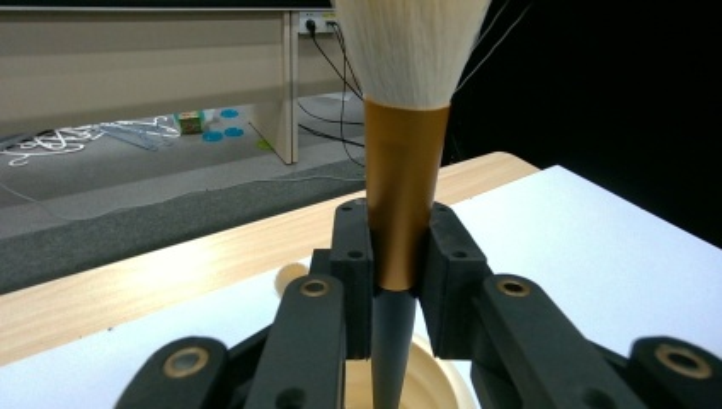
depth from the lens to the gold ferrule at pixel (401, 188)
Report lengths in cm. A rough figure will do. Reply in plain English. The camera's distance to the gold ferrule at pixel (401, 188) comes out to 8 cm.
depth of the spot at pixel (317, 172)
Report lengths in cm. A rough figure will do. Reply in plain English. The camera's distance to the spot at pixel (317, 172) comes out to 174 cm.
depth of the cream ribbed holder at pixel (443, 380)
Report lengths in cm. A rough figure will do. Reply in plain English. The camera's distance to the cream ribbed holder at pixel (443, 380) comes out to 17 cm.
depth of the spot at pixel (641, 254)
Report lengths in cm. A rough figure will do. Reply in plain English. The camera's distance to the spot at pixel (641, 254) comes out to 41 cm.
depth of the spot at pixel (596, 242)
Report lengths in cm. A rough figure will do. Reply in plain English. The camera's distance to the spot at pixel (596, 242) comes out to 42 cm.
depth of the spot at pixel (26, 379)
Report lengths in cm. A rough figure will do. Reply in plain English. The camera's distance to the spot at pixel (26, 379) comes out to 24 cm.
